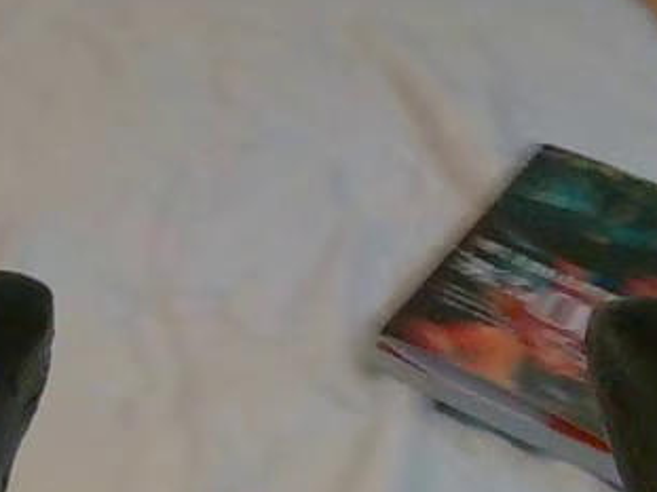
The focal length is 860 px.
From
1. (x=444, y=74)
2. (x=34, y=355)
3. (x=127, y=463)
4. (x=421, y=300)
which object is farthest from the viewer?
(x=444, y=74)

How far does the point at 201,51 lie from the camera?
0.64 meters

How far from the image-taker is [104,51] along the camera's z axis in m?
0.63

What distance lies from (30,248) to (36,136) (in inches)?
5.04

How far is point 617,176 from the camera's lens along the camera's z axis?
46.9 cm

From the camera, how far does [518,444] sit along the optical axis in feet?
1.03

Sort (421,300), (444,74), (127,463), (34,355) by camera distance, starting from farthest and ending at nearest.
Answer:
(444,74)
(421,300)
(127,463)
(34,355)

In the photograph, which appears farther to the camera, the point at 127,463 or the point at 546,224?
the point at 546,224

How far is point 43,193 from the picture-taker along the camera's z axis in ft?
1.46

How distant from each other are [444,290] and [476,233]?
0.05 metres

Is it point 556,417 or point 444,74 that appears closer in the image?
point 556,417

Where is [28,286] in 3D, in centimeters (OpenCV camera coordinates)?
(-3.5, 0.5, 9.9)

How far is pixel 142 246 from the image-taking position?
1.343ft

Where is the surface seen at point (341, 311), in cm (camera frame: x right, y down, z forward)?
(0.5, 2.8, 37.3)

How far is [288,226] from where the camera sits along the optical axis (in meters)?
0.43

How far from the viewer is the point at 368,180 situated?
18.93 inches

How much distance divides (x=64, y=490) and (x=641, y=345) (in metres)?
0.23

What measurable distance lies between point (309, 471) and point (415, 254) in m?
0.15

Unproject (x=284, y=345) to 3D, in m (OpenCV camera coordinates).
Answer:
(-0.018, 0.041, 0.351)

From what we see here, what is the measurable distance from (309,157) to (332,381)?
19.8 cm

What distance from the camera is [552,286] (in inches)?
14.88

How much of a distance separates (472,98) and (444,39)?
118 millimetres
